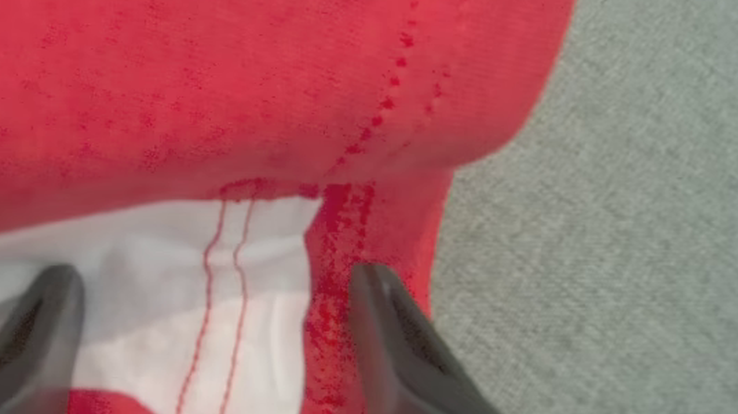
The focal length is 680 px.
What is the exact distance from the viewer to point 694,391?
0.13m

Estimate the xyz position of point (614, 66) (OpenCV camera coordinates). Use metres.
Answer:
(0.054, -0.032, 0.176)

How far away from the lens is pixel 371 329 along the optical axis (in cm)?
9.7

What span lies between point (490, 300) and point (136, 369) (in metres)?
0.06

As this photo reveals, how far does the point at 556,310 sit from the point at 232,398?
0.06 m

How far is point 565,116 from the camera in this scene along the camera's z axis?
0.16 meters

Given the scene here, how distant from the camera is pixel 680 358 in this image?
0.14m

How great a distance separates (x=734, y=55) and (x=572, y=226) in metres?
0.09

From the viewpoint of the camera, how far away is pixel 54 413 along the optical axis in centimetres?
8.2

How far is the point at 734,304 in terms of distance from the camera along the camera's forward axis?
0.15m

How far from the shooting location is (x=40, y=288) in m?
0.09

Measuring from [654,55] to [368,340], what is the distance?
4.84 inches

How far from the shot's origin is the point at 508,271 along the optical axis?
0.13m

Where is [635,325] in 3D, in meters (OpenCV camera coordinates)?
(0.046, 0.021, 0.135)

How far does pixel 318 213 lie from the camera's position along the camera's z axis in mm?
115

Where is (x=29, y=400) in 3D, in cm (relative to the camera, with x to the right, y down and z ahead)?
(-3.9, 2.3, 7.3)
